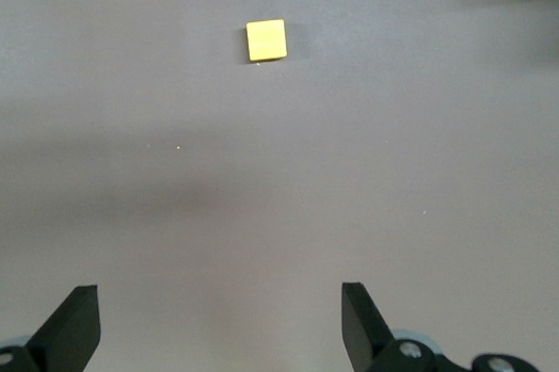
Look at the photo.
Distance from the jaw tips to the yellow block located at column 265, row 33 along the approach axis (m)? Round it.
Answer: ~0.41m
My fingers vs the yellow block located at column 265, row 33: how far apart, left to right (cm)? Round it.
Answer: Right by 4cm
